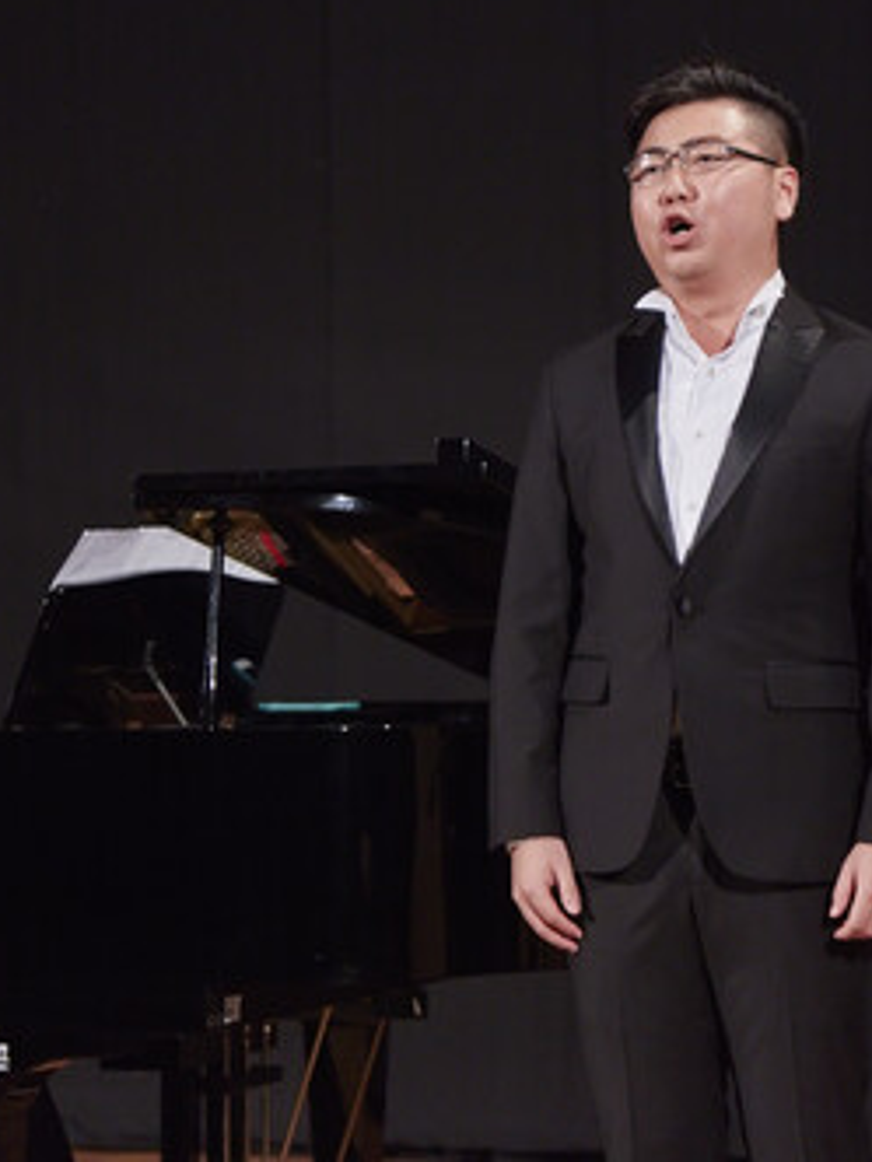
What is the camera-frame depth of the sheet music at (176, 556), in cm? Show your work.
Edge pixels: (50, 585), (277, 579)
Real size across the line of sight ≈ 32.8 cm
Size in pixels = √((277 - 50)² + (585 - 579)²) = 227 px
Focal length ≈ 4940 px
Depth = focal length × real size / size in pixels = 4940 × 32.8 / 227 = 713.8 cm
